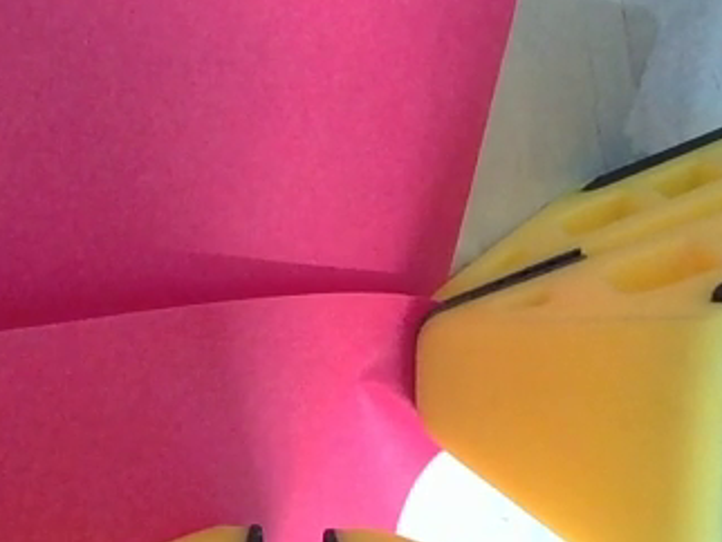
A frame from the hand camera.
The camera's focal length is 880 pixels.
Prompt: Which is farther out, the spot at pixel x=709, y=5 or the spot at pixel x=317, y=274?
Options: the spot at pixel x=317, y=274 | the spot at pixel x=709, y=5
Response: the spot at pixel x=709, y=5

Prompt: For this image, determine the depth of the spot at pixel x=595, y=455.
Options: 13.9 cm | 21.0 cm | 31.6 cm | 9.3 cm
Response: 9.3 cm

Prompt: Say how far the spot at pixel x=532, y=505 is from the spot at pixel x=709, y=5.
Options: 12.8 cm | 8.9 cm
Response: 8.9 cm

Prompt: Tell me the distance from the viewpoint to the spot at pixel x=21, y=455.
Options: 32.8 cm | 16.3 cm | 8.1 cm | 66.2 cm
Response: 8.1 cm

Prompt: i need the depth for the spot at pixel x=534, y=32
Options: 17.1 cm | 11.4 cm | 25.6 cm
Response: 11.4 cm

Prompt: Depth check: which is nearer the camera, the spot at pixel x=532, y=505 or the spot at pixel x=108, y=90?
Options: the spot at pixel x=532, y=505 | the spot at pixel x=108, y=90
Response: the spot at pixel x=108, y=90

